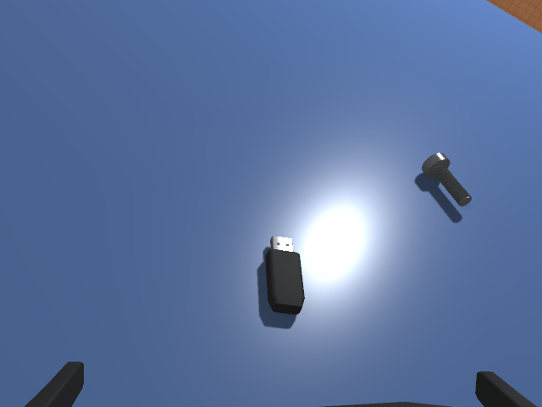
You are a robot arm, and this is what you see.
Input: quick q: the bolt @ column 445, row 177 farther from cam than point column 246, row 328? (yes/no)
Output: Yes
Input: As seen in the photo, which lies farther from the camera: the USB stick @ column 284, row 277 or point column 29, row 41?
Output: Point column 29, row 41
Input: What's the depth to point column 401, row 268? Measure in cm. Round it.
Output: 35 cm
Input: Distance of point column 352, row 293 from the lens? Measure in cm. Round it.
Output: 32 cm
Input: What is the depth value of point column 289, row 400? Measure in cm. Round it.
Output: 27 cm
